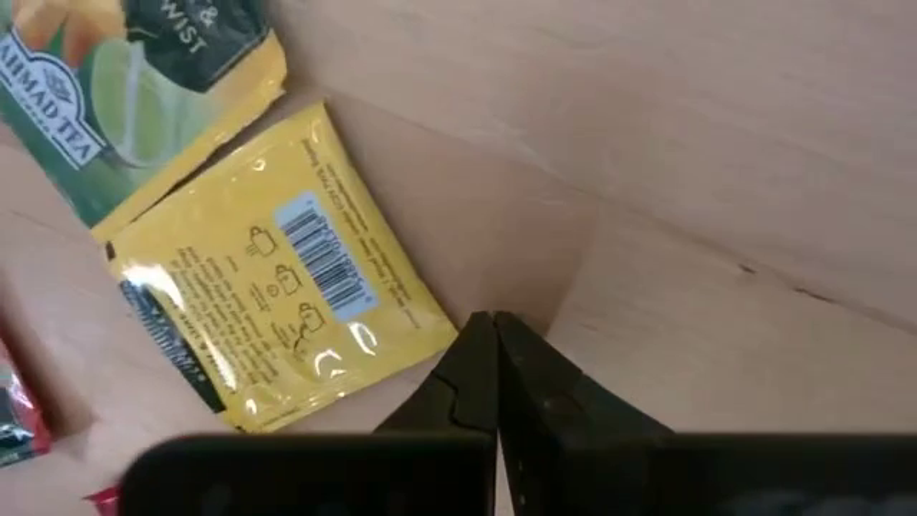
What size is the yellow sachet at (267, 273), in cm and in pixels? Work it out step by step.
Actual span ≈ 6.4 cm
Edge pixels: (207, 171), (339, 395)
Span in pixels = √((339 − 207)² + (395 − 171)²) = 260 px
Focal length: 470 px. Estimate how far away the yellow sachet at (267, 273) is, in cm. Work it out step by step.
Distance = focal length × actual span ÷ span in pixels = 470 × 6.4 ÷ 260 = 11.6 cm
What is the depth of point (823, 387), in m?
0.094
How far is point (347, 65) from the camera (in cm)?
10.0
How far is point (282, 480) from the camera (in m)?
0.035
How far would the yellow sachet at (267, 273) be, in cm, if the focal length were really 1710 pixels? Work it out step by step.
Distance = focal length × actual span ÷ span in pixels = 1710 × 6.4 ÷ 260 = 42.1 cm
